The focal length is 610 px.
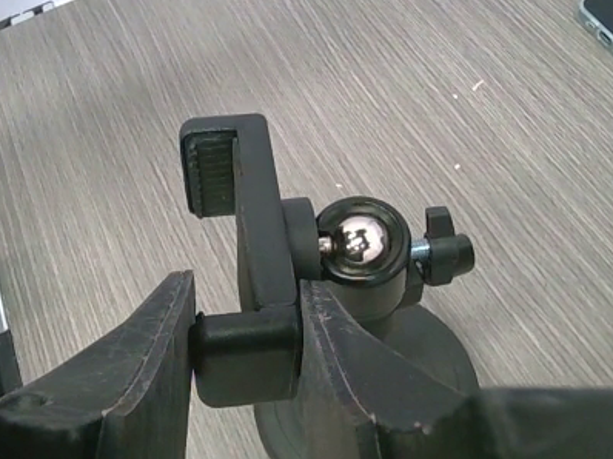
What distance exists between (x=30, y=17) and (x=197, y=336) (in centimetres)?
48.1

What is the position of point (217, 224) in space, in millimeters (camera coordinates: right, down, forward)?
(-55, -3, 368)

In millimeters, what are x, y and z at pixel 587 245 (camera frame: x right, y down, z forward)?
(154, 9, 344)

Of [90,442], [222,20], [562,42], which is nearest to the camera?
[90,442]

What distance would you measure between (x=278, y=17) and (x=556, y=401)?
1.475 ft

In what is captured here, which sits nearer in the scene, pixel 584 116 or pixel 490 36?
pixel 584 116

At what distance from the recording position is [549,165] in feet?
1.216

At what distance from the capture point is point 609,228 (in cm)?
34.8

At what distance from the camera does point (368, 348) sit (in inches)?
3.94

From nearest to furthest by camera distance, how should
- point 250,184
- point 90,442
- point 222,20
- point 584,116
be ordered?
point 90,442
point 250,184
point 584,116
point 222,20

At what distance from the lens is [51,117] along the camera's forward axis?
1.383ft

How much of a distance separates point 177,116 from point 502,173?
0.705 ft

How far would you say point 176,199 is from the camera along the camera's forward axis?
379 millimetres

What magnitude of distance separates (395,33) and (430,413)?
398 mm

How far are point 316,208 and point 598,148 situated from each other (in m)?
0.172

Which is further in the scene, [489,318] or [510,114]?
[510,114]

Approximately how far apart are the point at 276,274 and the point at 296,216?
2.1cm

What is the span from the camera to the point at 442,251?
16.8 centimetres

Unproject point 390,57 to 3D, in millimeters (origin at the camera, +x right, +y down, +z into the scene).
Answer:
(57, -119, 422)

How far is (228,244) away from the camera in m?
0.361

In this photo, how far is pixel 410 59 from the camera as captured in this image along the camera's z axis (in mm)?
420

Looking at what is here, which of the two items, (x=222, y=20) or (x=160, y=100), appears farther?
(x=222, y=20)

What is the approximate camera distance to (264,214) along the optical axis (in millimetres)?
142
